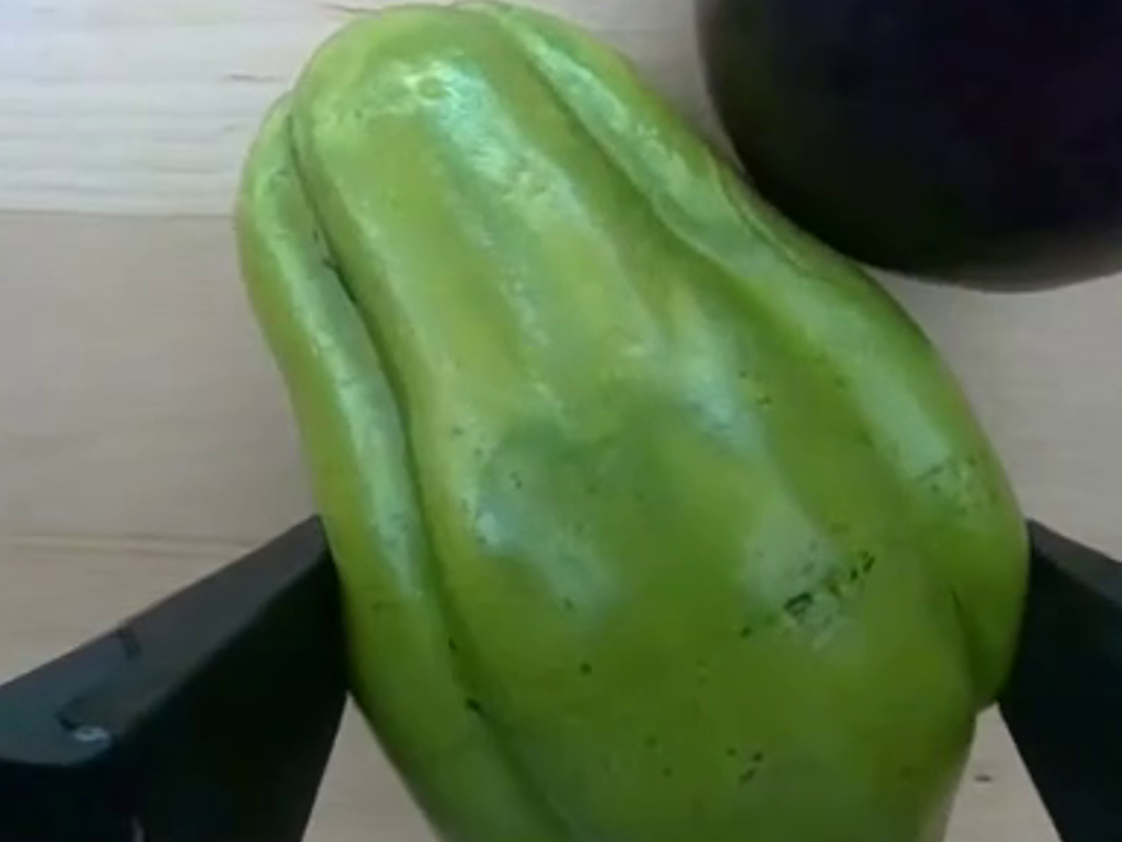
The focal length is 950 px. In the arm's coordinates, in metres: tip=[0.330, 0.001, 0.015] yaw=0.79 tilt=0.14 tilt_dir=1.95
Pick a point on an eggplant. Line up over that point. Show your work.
Eggplant: pixel (1047, 48)
Spot straight below the gripper: (640, 555)
Error right in the picture ≈ 0.026 m
Error up in the picture ≈ 0.053 m
Picture right, in the arm's axes = (cos(yaw), sin(yaw)) = (cos(0.79), sin(0.79)) = (0.704, 0.710)
Picture up, in the arm's axes = (-sin(yaw), cos(yaw)) = (-0.710, 0.704)
Move = error right * picture right + error up * picture up = 0.026 * (0.704, 0.710) + 0.053 * (-0.710, 0.704) = (-0.019, 0.056) m
Target = tip + move = (0.330, 0.001) + (-0.019, 0.056) = (0.311, 0.057) m
Distance to move = sqrt((-0.019)^2 + 0.056^2) = 0.059 m
Lined up already (within 0.02 m)? 0.059 >= 0.02, so no
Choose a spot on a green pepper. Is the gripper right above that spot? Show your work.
Green pepper: pixel (665, 493)
Spot straight below the gripper: (640, 555)
Error right in the picture ≈ -0.001 m
Error up in the picture ≈ 0.017 m
Picture right, in the arm's axes = (cos(yaw), sin(yaw)) = (cos(0.79), sin(0.79)) = (0.704, 0.710)
Picture up, in the arm's axes = (-sin(yaw), cos(yaw)) = (-0.710, 0.704)
Move = error right * picture right + error up * picture up = -0.001 * (0.704, 0.710) + 0.017 * (-0.710, 0.704) = (-0.013, 0.011) m
Target = tip + move = (0.330, 0.001) + (-0.013, 0.011) = (0.317, 0.012) m
Distance to move = sqrt((-0.013)^2 + 0.011^2) = 0.017 m
Lined up (within 0.02 m)? 0.017 < 0.02, so yes
